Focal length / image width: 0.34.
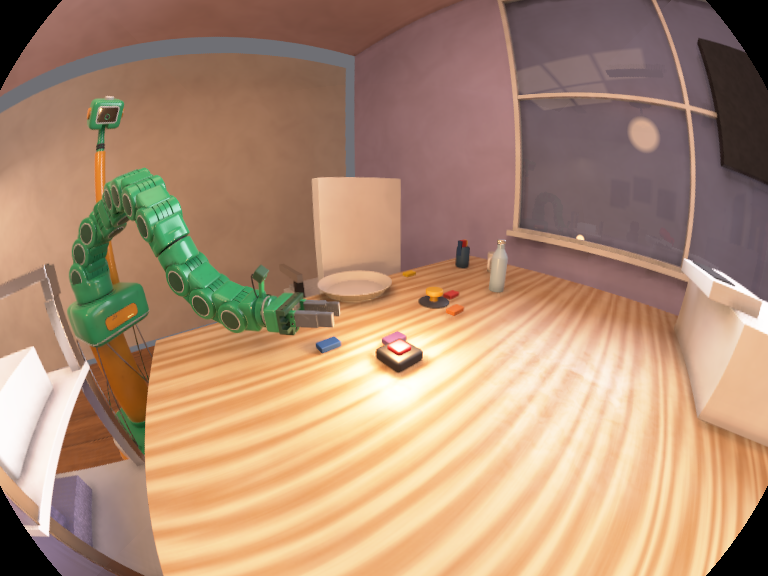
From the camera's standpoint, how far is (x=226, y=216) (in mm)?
2046

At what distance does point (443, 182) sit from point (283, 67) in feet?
6.89

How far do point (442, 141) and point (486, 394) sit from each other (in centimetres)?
173.6

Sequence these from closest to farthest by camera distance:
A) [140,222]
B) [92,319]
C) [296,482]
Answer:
[296,482], [140,222], [92,319]

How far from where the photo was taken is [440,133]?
160.7cm

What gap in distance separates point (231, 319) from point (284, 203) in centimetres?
223.5

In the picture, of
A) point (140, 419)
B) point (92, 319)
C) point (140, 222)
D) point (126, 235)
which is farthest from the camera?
point (126, 235)

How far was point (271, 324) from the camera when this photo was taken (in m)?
0.46

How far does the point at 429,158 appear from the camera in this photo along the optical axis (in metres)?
1.75

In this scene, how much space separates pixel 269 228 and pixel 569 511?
271.8 cm

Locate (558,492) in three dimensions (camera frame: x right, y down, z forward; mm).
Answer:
(229, 268, 210)

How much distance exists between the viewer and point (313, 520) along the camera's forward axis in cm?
21.0

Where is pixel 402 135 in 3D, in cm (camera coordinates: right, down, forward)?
(15.1, -124.7, 187.6)

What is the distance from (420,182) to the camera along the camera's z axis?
1.88 meters

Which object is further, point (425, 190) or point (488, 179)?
point (425, 190)

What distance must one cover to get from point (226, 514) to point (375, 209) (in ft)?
3.80

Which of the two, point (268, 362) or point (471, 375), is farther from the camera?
point (268, 362)

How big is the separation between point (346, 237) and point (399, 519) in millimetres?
1012

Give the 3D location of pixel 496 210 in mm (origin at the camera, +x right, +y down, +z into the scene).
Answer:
(700, -482, 1469)

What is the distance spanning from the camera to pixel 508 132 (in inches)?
48.82

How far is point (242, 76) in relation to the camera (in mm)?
1646

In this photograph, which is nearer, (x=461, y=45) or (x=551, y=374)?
(x=551, y=374)

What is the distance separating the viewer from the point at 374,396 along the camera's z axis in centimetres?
42.9
